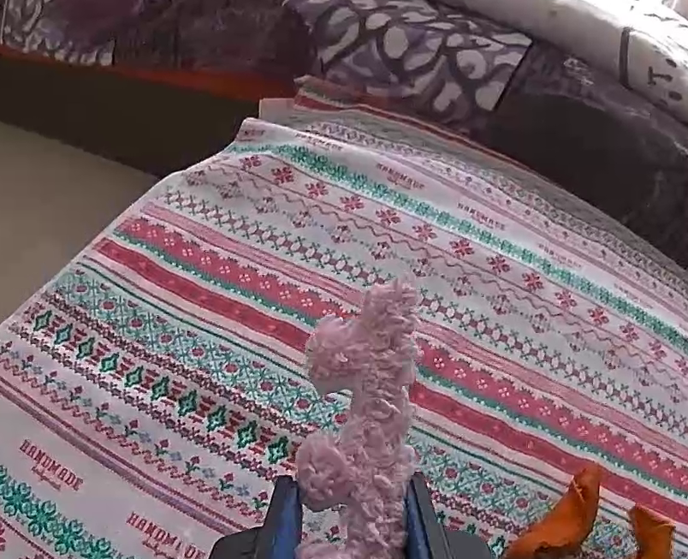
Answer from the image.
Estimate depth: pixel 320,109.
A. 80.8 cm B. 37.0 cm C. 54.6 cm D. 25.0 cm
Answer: C. 54.6 cm
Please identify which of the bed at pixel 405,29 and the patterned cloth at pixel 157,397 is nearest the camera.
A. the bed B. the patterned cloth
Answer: B. the patterned cloth
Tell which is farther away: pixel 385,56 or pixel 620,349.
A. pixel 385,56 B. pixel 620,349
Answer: A. pixel 385,56
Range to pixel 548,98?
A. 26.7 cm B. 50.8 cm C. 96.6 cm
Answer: B. 50.8 cm
